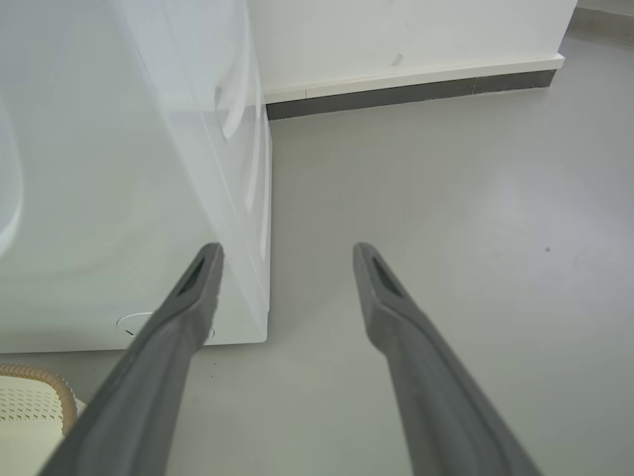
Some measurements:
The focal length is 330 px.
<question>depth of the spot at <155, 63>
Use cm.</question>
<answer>15.8 cm</answer>
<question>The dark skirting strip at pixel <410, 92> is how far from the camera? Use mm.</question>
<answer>807 mm</answer>
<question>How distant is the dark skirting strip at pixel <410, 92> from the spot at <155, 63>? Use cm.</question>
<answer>76.5 cm</answer>
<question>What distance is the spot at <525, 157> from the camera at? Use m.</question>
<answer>0.670 m</answer>
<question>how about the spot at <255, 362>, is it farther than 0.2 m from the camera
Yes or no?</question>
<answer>yes</answer>
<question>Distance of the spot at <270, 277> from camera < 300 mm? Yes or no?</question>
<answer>no</answer>
